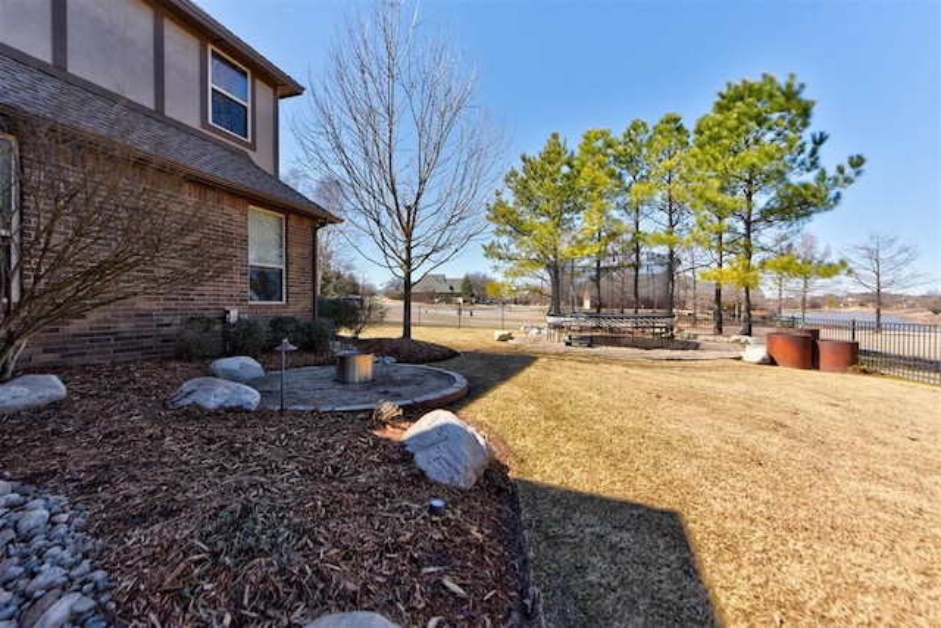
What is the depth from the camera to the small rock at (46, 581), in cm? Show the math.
Opposite edges: (25, 589), (66, 572)
True size across the line of sight ≈ 17.8 cm
Apparent size = sqrt((66 - 25)^2 + (589 - 572)^2) = 44 px
Focal length ≈ 400 px
Distance = focal length * true size / apparent size = 400 * 17.8 / 44 = 161.8 cm
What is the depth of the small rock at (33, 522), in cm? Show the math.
Opposite edges: (17, 522), (48, 521)
True size across the line of sight ≈ 14.4 cm
Apparent size = sqrt((48 - 17)^2 + (522 - 521)^2) = 31 px
Distance = focal length * true size / apparent size = 400 * 14.4 / 31 = 185.8 cm
